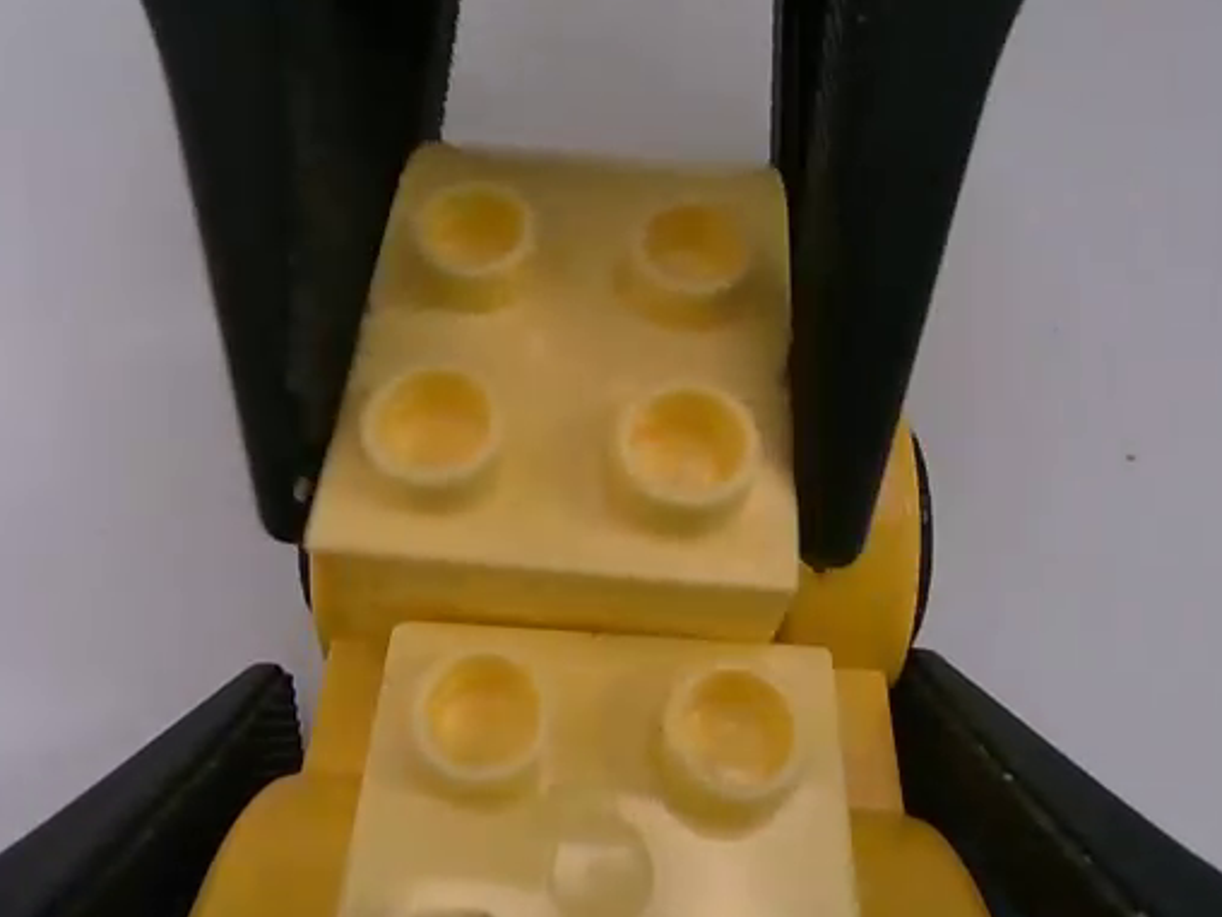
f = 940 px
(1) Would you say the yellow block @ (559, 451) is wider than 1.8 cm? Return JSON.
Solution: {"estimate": true}
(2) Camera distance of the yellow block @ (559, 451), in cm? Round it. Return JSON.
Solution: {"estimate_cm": 7}
